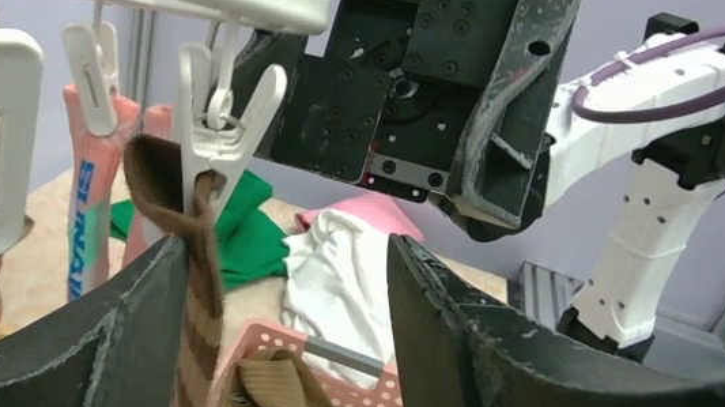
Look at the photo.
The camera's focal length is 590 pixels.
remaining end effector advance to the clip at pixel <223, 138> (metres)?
0.039 metres
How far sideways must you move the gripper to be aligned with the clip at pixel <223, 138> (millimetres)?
Left by 18 millimetres
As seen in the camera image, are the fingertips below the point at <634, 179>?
Yes
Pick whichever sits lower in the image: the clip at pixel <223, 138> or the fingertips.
The fingertips
